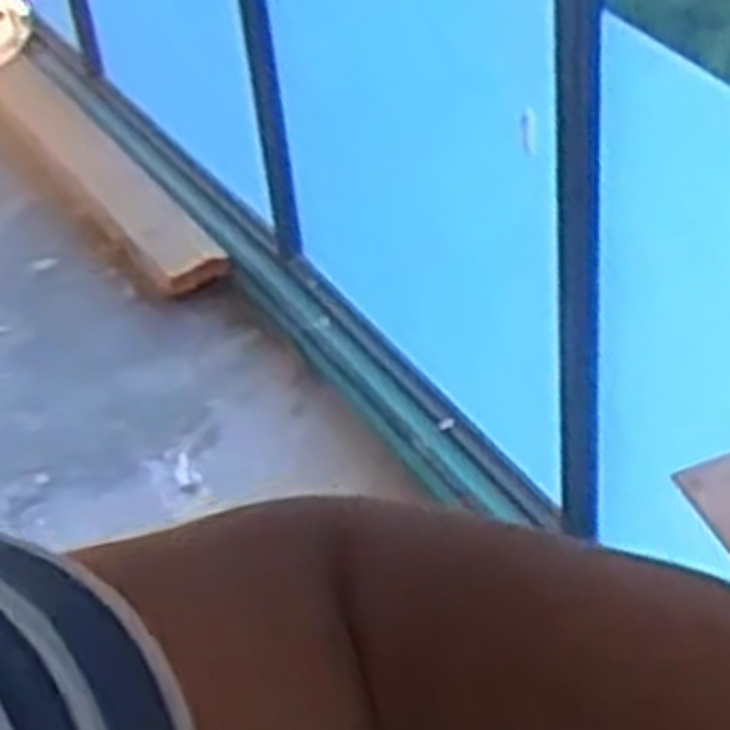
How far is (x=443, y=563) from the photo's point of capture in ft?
1.253

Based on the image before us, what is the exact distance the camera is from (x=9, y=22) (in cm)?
174.4

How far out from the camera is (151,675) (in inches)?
13.27

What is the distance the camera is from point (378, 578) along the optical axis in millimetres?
383

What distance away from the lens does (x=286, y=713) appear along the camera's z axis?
15.27 inches

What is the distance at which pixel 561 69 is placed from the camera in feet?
8.987
